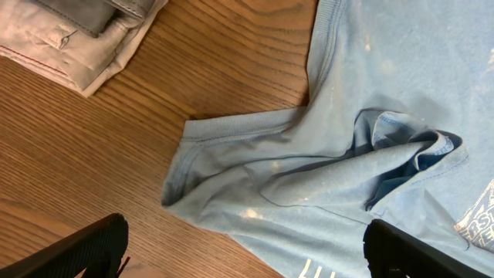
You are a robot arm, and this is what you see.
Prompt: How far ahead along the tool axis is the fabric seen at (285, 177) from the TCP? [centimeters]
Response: 11.2 centimeters

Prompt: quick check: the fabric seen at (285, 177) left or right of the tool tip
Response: right

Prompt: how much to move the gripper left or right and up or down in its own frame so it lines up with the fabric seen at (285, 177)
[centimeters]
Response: right by 3.4 centimeters, down by 5.4 centimeters

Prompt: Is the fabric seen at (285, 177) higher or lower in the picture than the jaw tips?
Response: higher

